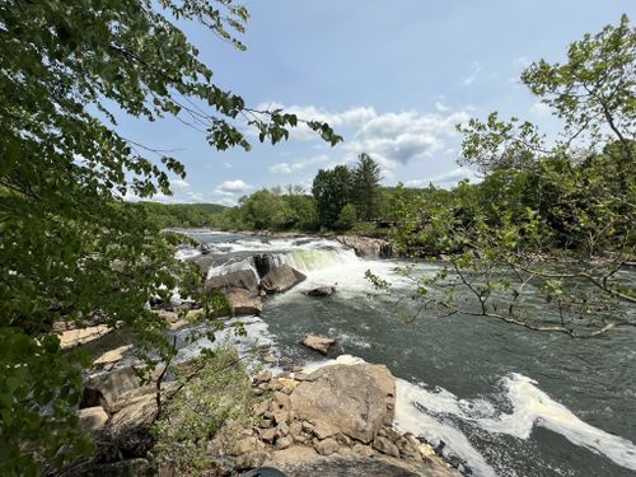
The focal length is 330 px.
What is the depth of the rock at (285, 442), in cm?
511.7
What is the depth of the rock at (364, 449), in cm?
516.6
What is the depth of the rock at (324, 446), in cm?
509.8
